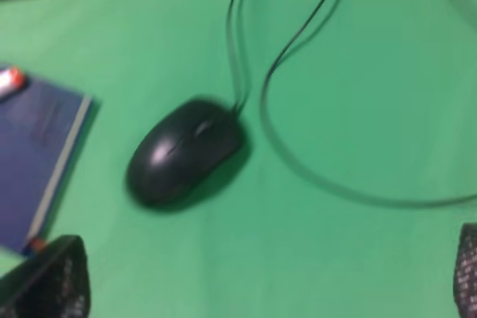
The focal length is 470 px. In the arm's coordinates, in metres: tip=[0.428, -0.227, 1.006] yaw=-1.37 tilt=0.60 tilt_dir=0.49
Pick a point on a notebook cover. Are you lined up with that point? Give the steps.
Notebook cover: pixel (42, 118)
Where the gripper would land if it went straight down: (318, 228)
Gap right in the image ≈ -0.241 m
Gap up in the image ≈ 0.098 m
Image right, in the arm's axes = (cos(yaw), sin(yaw)) = (cos(-1.37), sin(-1.37)) = (0.199, -0.980)
Image up, in the arm's axes = (-sin(yaw), cos(yaw)) = (0.980, 0.199)
Move = gap right × image right + gap up × image up = -0.241 × (0.199, -0.980) + 0.098 × (0.980, 0.199) = (0.048, 0.256) m
Target = tip + move = (0.428, -0.227) + (0.048, 0.256) = (0.476, 0.029) m
Distance to move = √(0.048² + 0.256²) = 0.260 m
Lined up (within 0.02 m)? 0.260 ≥ 0.02, so no
